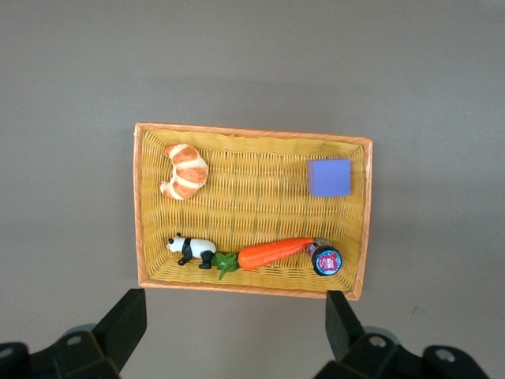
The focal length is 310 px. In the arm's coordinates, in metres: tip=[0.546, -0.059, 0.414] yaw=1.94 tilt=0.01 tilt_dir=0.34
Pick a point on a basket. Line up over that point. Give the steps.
Basket: at (255, 200)
Spot straight below the gripper: (249, 204)
Gap right in the picture ≈ 0.011 m
Gap up in the picture ≈ 0.006 m
Picture right, in the arm's axes = (cos(yaw), sin(yaw)) = (cos(1.94), sin(1.94)) = (-0.361, 0.933)
Picture up, in the arm's axes = (-sin(yaw), cos(yaw)) = (-0.933, -0.361)
Move = gap right × picture right + gap up × picture up = 0.011 × (-0.361, 0.933) + 0.006 × (-0.933, -0.361) = (-0.010, 0.008) m
Goal = tip + move = (0.546, -0.059) + (-0.010, 0.008) = (0.536, -0.051) m
Distance to move = √((-0.010)² + 0.008²) = 0.013 m
Lined up to begin with (within 0.02 m)? 0.013 < 0.02, so yes
